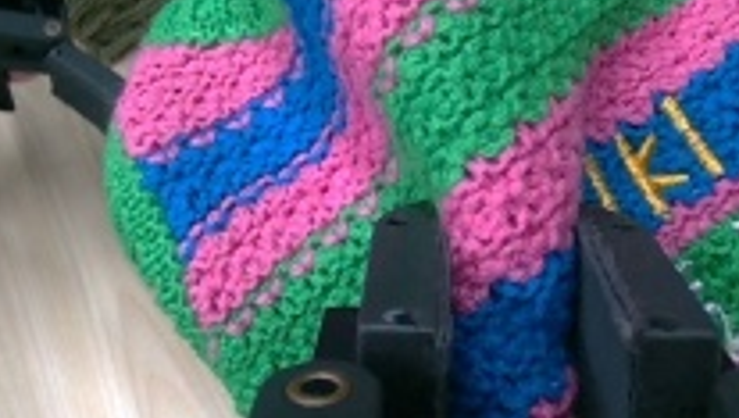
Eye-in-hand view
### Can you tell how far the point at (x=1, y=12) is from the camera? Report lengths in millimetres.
Maybe 265 millimetres.

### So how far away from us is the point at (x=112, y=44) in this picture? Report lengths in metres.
About 0.379 metres.

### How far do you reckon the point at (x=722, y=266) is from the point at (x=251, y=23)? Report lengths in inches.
Looks like 3.1 inches.

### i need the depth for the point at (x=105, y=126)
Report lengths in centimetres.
Depth: 27.4 centimetres.

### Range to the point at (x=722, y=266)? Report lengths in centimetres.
Maybe 10.6 centimetres.

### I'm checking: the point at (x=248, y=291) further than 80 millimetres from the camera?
yep

